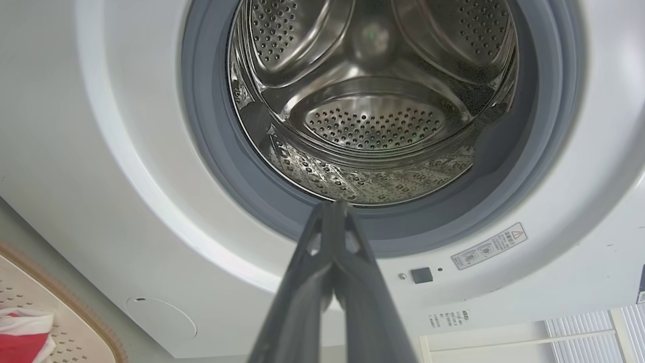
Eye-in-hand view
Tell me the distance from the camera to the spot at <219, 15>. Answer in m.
0.273
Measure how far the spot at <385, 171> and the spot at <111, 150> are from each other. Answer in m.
0.514
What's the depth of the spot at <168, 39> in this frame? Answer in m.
0.290
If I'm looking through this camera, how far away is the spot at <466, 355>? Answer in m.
2.150
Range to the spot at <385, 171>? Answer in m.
0.717
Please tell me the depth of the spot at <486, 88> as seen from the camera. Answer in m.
0.626
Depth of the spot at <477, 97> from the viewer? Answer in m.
0.641
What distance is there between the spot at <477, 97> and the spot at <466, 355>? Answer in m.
2.131
